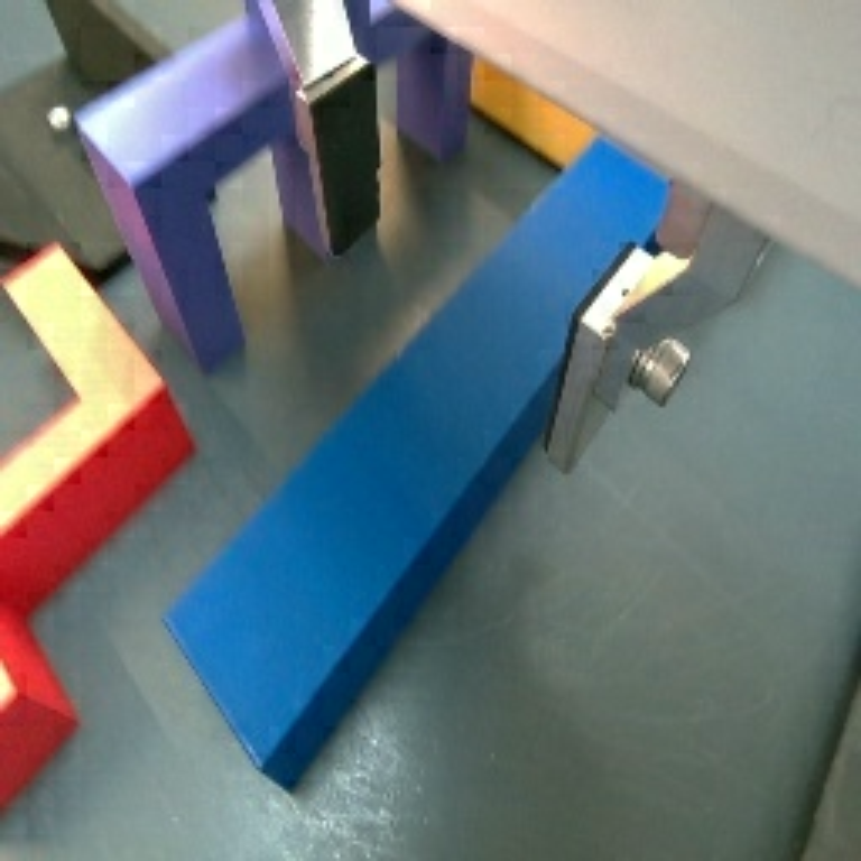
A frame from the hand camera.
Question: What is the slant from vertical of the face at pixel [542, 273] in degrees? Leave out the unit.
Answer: 90

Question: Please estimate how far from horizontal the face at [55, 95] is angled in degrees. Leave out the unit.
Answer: 1

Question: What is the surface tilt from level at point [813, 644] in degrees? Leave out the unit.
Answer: 0

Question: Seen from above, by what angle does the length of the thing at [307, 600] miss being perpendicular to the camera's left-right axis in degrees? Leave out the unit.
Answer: 38

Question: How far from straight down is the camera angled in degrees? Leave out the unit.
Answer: 33

